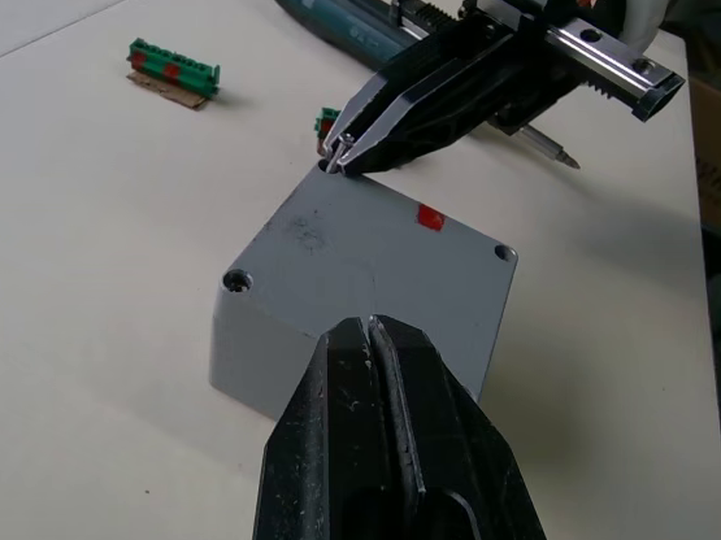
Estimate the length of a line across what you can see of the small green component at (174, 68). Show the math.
Physical size ≈ 4.9 cm
Endpoints: (128, 52), (218, 84)
Size in pixels = √((218 - 128)² + (84 - 52)²) = 96 px
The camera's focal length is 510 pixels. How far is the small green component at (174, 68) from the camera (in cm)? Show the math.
Depth = focal length × physical size / size in pixels = 510 × 4.9 / 96 = 26.0 cm
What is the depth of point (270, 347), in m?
0.147
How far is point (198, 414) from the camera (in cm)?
17.5
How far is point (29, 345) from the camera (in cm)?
17.6
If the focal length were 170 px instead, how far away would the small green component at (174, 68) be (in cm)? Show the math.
Depth = focal length × physical size / size in pixels = 170 × 4.9 / 96 = 8.7 cm
